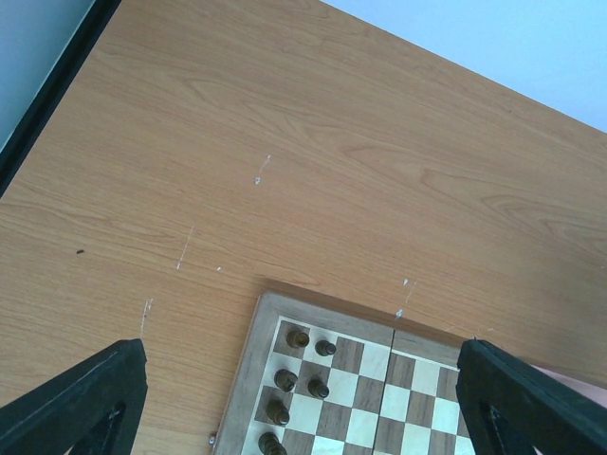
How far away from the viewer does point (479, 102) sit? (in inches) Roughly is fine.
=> About 21 in
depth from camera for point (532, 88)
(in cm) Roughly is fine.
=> About 55 cm
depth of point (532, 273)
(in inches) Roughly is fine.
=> About 19 in
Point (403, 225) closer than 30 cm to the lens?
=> No
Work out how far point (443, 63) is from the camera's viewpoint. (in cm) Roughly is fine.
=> About 53 cm
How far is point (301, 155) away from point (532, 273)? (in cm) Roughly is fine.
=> About 33 cm
